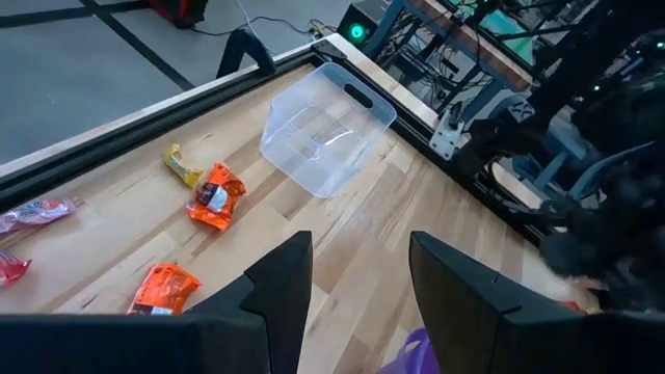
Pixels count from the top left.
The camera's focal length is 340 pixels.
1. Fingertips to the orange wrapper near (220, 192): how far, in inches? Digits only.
11.3
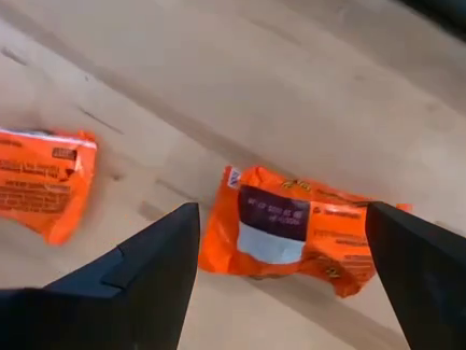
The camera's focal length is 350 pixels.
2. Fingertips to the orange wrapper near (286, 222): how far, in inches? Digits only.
0.8
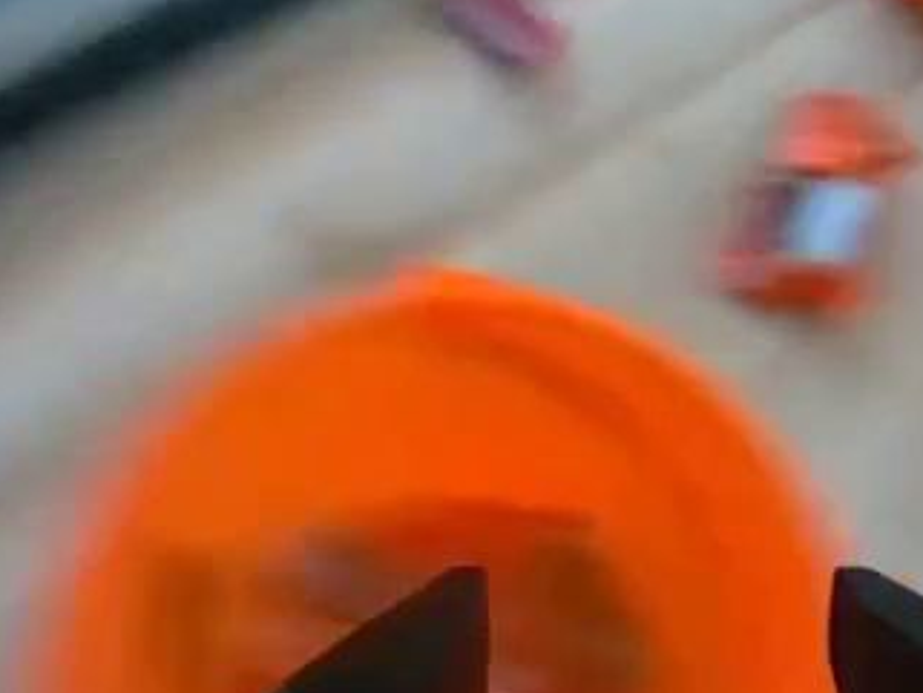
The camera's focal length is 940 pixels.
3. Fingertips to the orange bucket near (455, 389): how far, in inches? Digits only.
4.1
